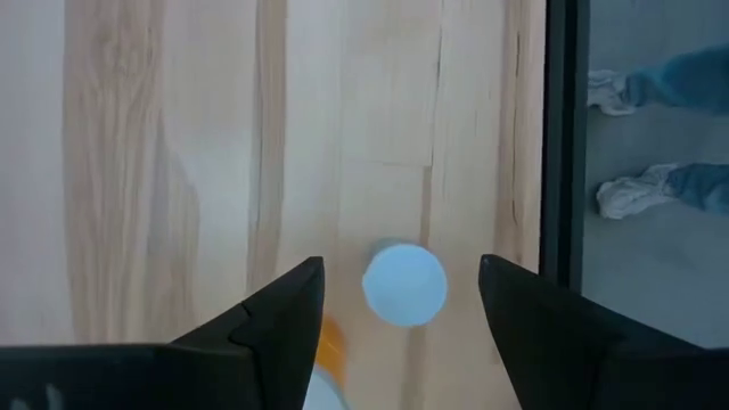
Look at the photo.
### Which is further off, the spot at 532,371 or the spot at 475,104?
The spot at 475,104.

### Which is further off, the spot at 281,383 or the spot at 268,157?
The spot at 268,157.

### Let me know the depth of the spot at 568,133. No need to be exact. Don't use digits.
Seven inches.

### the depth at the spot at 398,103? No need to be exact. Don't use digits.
Seven inches.

